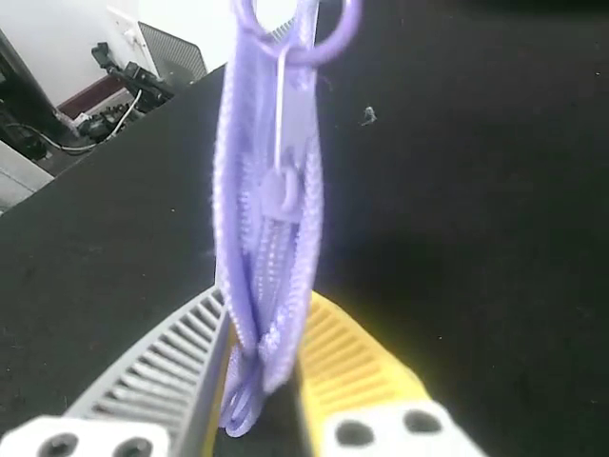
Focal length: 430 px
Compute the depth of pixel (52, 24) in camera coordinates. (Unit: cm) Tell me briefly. I'd say 136.2 cm.
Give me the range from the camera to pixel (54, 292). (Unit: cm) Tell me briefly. It's 30.8 cm away.
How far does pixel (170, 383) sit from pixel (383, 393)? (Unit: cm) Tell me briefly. They're about 4.3 cm apart.
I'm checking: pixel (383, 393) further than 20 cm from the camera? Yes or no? No
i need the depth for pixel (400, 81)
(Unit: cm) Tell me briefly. About 39.5 cm from the camera.
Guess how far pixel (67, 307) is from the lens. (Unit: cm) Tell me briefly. Estimated at 29.7 cm.
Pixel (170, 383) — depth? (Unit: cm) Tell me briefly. Around 8.8 cm.
